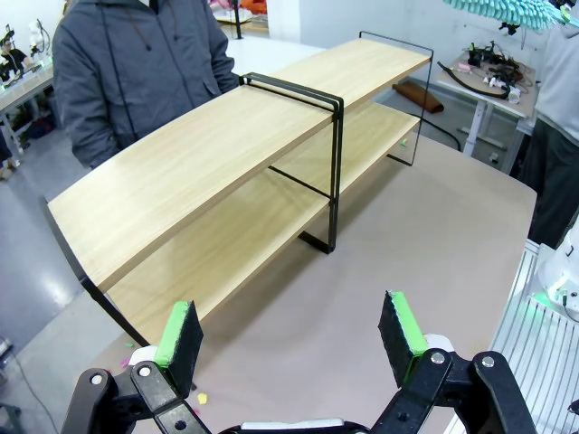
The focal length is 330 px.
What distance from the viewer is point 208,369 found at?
0.55 m

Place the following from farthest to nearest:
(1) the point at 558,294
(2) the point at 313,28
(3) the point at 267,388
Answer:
1. (2) the point at 313,28
2. (1) the point at 558,294
3. (3) the point at 267,388

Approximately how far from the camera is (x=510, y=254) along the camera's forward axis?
67.5cm

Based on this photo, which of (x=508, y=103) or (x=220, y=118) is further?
(x=508, y=103)

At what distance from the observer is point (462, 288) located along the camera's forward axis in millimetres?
627

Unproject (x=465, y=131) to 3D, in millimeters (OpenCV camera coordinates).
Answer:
(1643, -842, 2680)

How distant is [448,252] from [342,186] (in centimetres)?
30.5

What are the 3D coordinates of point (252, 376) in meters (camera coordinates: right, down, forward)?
(-0.065, 0.274, 0.536)

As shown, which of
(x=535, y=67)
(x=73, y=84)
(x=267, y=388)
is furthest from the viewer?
(x=535, y=67)

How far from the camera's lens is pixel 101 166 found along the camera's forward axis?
0.41 m

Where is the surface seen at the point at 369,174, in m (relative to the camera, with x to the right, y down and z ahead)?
(0.225, -0.134, 0.893)

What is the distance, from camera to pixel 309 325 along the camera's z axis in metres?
0.60

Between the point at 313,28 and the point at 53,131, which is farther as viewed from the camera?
the point at 53,131

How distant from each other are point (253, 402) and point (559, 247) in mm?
869

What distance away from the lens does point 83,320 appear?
1458 millimetres

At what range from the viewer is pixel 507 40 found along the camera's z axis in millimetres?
2284

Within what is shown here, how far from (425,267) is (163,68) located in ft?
2.52

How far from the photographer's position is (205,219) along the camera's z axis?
1.904ft

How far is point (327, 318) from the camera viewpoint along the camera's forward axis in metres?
0.61

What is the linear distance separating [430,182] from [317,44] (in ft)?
4.80

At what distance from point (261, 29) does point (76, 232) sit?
2.25 metres

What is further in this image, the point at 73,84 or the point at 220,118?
the point at 73,84

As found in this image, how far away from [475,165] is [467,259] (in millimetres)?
385
